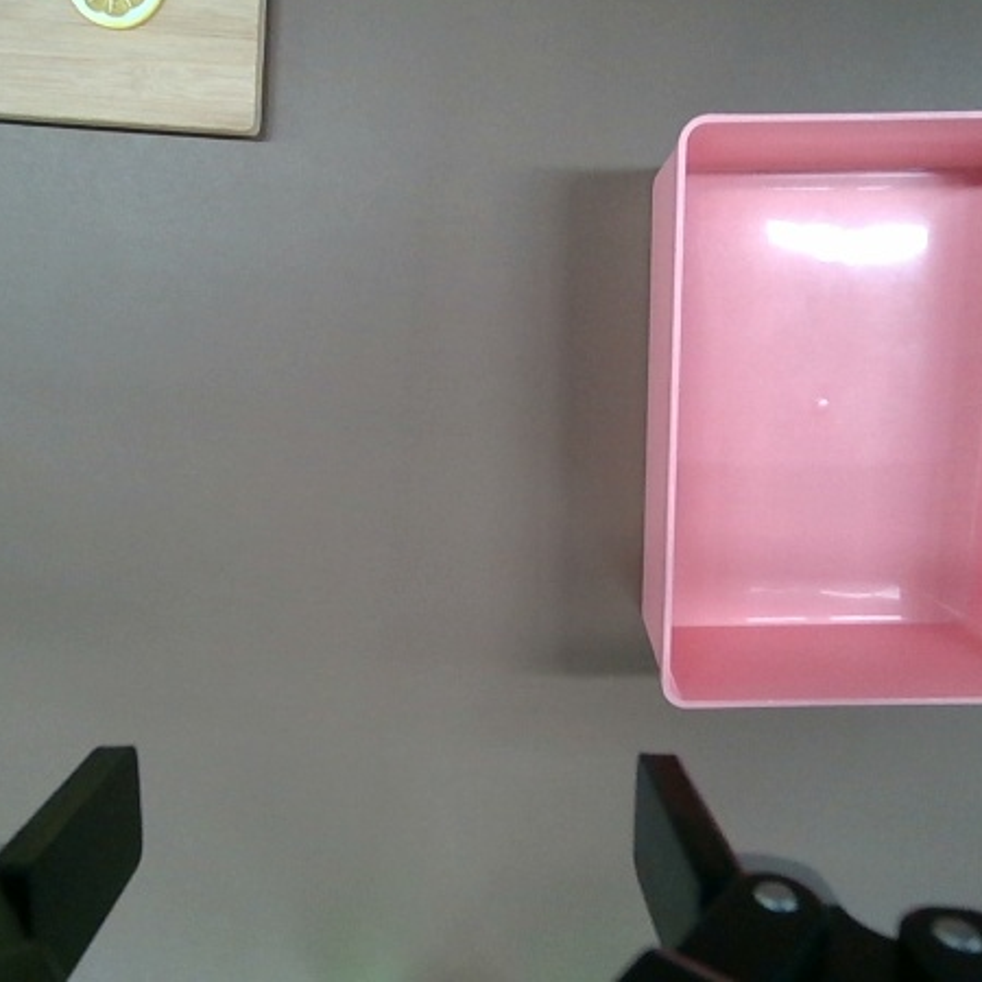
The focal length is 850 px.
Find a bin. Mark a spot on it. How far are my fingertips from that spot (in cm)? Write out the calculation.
Where the fingertips would meet: pixel (395, 769), depth ≈ 16.4 cm
Bin: pixel (660, 404), depth ≈ 49.4 cm
Ahead = object depth - fingertip depth = 49.4 - 16.4 = 33.0 cm
Right of the fingertips ≈ 13.3 cm
Down from the fingertips ≈ -9.3 cm
Distance = sqrt(ahead^2 + right^2 + down^2) = sqrt(33.0^2 + 13.3^2 + (-9.3)^2) = 36.8 cm
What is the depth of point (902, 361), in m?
0.543
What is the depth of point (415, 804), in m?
0.602
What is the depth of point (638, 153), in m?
0.524
